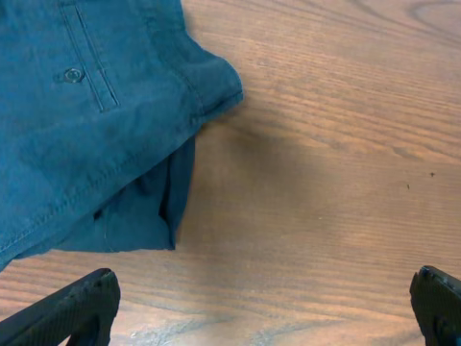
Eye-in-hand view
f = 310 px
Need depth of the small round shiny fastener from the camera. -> 0.266 m.
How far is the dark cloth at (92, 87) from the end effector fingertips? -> 0.248 m.
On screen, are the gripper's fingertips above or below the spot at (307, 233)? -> Below.
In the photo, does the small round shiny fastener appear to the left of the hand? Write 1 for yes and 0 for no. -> 1
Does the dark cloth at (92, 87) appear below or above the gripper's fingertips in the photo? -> Above.
